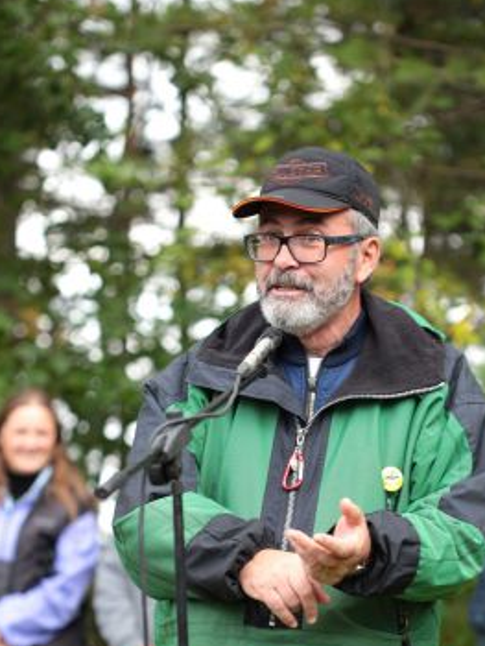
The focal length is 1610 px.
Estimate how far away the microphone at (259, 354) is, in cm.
336.1
